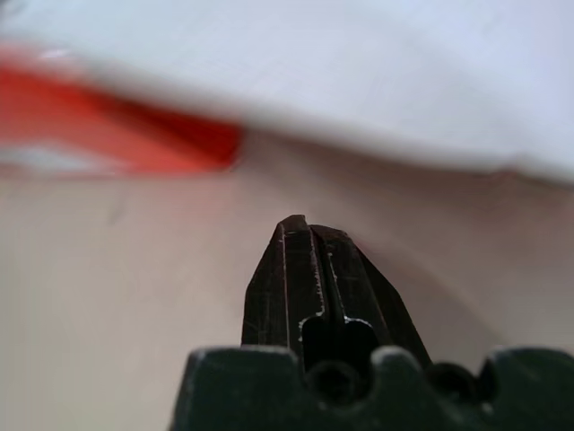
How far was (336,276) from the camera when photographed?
0.225 ft

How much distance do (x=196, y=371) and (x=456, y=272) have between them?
0.079 m

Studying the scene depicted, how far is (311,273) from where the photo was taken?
0.069 meters

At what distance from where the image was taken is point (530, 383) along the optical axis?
0.051 metres

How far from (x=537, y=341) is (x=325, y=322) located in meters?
0.068

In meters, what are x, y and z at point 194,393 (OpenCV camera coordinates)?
(-0.012, 0.024, 0.048)

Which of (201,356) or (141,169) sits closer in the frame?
(201,356)

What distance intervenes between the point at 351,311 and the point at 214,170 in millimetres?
81

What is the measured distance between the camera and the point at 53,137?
0.410 ft

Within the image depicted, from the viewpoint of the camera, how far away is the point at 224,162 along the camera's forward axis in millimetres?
123

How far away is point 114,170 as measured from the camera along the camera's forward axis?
14.2cm

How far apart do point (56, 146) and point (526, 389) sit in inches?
6.11

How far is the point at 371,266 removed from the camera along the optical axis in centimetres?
7.8

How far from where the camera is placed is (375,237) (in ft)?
0.348

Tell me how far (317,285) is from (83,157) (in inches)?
4.55

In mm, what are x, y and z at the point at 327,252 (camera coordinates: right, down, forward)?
(10, 8, 77)

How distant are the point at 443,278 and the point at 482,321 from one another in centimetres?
1.5

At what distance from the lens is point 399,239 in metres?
0.105

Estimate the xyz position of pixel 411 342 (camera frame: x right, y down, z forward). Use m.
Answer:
(0.022, 0.022, 0.061)
